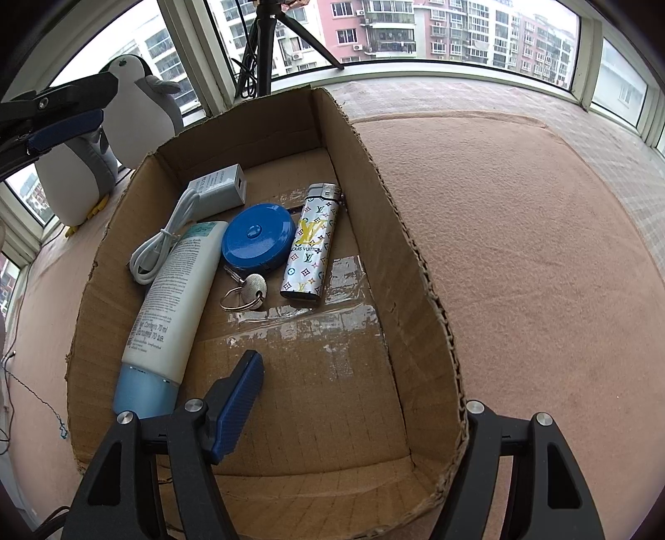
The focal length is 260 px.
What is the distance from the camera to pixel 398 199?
18.9 cm

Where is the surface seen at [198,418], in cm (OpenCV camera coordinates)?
(-4.4, 4.3, 6.7)

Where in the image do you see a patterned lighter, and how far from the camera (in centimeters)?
(309, 244), 15.3 centimeters

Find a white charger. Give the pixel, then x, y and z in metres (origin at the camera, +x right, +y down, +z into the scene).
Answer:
(218,185), at (-0.092, -0.080, 0.181)

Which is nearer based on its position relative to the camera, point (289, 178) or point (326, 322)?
point (326, 322)

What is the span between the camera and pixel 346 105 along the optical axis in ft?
0.974

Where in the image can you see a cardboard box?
[386,195]

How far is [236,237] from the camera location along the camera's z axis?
16.2 centimetres

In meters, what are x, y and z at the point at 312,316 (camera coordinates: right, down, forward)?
(-0.012, 0.018, 0.143)

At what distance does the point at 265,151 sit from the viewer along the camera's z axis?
22.0cm

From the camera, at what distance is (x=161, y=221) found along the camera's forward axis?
7.59 inches

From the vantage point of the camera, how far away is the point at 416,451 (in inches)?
3.77

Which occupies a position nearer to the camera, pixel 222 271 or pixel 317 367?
pixel 317 367

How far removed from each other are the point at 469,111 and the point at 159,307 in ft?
1.367

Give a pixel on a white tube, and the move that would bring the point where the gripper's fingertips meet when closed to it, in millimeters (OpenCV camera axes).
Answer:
[174, 298], offset (-95, -28, 2)

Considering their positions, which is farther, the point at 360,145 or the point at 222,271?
the point at 222,271

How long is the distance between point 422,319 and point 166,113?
0.435 metres

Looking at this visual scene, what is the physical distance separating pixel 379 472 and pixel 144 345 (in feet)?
0.463

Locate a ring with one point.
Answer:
[247, 293]

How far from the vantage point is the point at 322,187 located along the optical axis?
17.5 cm

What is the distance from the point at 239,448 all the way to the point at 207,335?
0.073 meters

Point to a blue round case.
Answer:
(257,239)

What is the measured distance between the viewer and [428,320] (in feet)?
0.265
